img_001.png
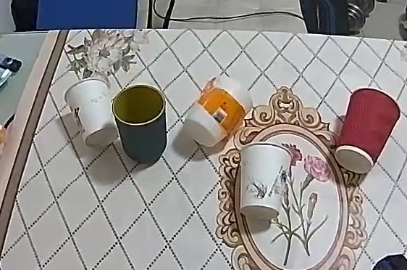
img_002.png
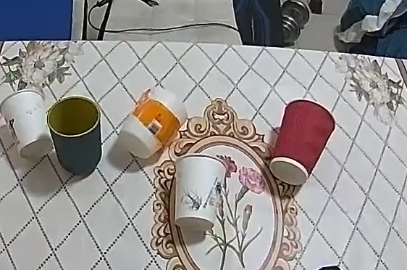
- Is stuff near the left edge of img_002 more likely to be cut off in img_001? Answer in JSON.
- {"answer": "no"}
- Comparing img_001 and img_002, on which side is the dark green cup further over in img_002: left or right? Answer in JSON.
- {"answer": "left"}
